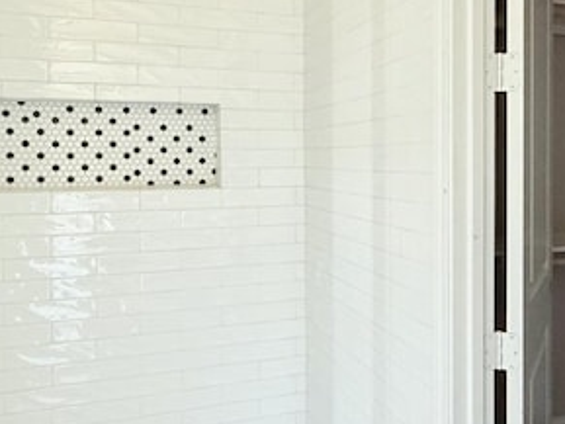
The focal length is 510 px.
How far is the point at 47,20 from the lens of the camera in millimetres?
1756

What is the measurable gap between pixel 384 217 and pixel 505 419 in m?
0.59

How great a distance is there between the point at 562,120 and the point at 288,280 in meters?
1.46

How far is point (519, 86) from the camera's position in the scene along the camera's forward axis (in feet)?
3.89

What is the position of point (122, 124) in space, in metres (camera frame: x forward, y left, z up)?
(1.90, 0.60, 0.34)

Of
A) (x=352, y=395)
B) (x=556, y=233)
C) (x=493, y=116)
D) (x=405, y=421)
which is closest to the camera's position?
(x=493, y=116)

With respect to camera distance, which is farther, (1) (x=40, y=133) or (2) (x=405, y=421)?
(1) (x=40, y=133)

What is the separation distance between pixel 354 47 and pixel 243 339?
3.91 ft

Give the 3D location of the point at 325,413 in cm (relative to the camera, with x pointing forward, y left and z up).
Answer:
(200, -16, -75)

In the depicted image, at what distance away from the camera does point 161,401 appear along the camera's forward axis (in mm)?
2001

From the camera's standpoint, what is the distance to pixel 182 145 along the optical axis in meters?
1.98

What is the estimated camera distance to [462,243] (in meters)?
1.20

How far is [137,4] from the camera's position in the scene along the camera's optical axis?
1.84m

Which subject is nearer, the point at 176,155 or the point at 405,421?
the point at 405,421

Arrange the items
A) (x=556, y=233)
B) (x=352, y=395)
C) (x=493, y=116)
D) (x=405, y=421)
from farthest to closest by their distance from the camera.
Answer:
1. (x=556, y=233)
2. (x=352, y=395)
3. (x=405, y=421)
4. (x=493, y=116)

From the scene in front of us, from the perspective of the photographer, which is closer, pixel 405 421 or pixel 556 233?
pixel 405 421

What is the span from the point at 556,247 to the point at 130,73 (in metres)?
1.78

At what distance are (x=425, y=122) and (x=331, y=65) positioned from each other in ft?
2.12

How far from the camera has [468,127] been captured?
1.17m

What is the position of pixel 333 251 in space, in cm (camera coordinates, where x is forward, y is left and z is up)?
(188, -18, -13)

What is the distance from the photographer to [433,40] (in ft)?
3.97

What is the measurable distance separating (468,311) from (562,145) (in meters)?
1.53

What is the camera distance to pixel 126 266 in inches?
75.5
